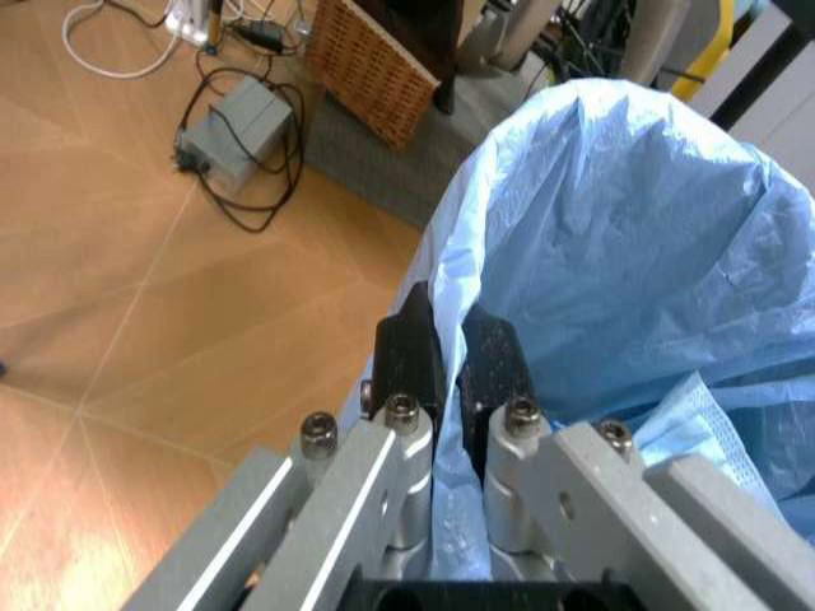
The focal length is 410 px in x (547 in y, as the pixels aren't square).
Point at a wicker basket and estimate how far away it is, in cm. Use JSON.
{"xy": [354, 57], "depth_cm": 93.3}
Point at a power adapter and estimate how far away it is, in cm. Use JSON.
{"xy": [264, 35], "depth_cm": 116.5}
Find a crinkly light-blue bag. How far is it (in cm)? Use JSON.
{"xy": [641, 245], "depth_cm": 17.9}
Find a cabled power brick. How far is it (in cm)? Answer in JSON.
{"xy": [256, 113], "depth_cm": 98.0}
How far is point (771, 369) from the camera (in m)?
0.184
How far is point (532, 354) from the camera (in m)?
0.214
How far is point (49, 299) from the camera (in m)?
0.673
